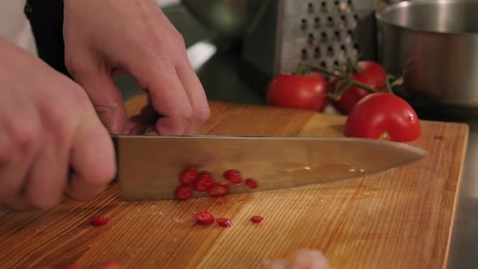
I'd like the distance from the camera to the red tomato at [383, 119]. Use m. ~0.761 metres
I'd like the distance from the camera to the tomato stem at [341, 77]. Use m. ~0.865 metres
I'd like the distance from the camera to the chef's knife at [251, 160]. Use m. ~0.664 metres
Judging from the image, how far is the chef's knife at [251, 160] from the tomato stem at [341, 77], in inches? ~9.0 inches
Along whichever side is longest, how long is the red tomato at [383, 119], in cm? ~5.7 centimetres
